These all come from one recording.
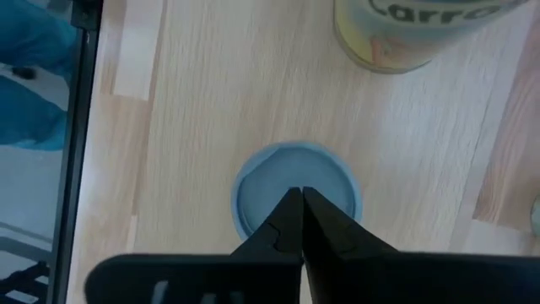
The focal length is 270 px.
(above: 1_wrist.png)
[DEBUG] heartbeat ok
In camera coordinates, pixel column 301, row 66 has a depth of 6.4in.
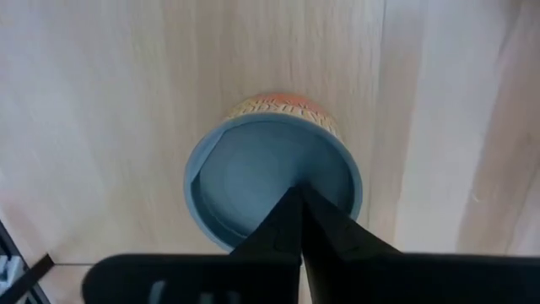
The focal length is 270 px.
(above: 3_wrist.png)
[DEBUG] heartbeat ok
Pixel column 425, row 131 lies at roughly 6.6in from the camera.
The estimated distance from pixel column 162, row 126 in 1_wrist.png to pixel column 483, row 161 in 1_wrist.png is 8.8in.
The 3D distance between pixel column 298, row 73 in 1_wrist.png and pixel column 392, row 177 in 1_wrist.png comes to 3.3in.
